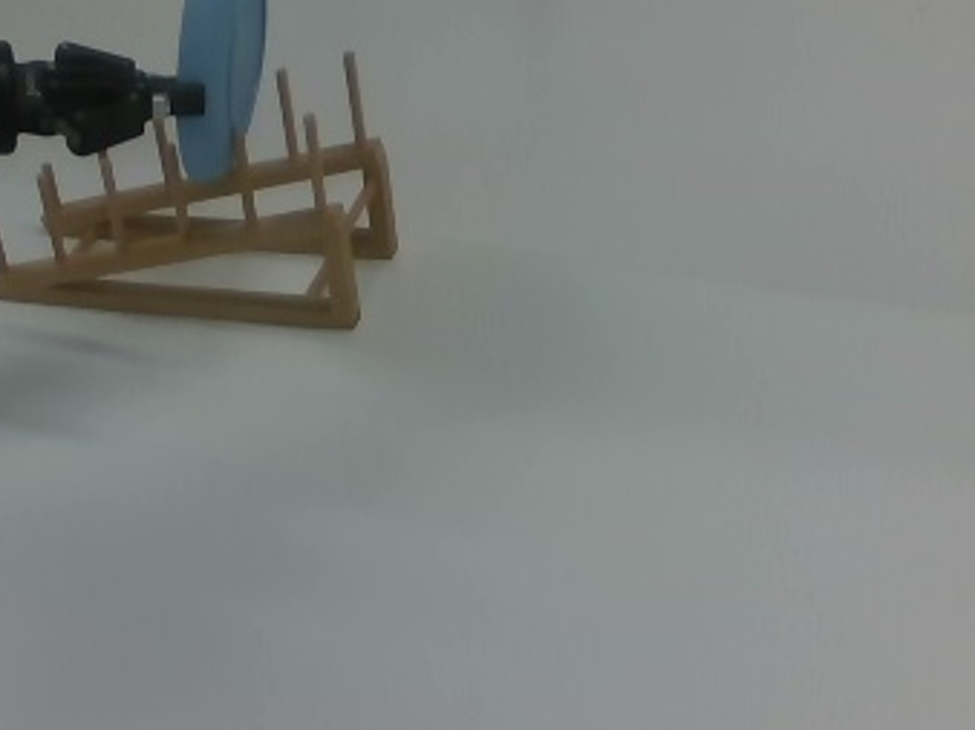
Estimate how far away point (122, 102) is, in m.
1.133
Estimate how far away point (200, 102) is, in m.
1.173
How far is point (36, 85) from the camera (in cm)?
114.9
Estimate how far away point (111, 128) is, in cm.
112.8
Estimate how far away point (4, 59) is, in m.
1.124
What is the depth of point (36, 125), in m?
1.131
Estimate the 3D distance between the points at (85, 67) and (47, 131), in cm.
6.1
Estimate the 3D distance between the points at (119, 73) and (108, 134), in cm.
6.3
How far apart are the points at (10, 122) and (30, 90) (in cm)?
3.0
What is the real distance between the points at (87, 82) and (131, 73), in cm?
3.9
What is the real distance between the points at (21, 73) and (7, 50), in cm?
3.4
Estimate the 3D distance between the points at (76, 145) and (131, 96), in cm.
5.3
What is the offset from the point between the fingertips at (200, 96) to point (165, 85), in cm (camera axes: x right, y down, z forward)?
-2.2, -0.6, -1.6
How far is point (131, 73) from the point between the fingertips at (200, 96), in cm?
4.9
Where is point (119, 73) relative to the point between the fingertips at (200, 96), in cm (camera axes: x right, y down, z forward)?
-5.4, -1.4, -0.9
